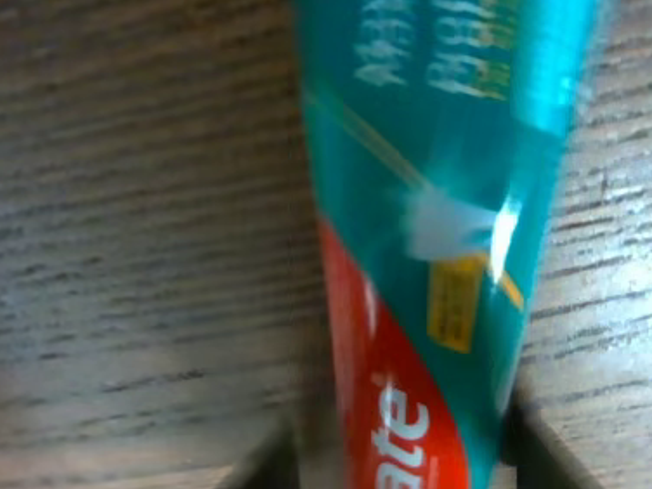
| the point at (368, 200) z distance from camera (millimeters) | 63 |
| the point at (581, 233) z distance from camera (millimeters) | 74 |
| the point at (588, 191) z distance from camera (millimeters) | 71 |
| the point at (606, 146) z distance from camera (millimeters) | 68 |
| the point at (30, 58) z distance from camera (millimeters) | 71 |
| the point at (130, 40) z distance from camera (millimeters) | 68 |
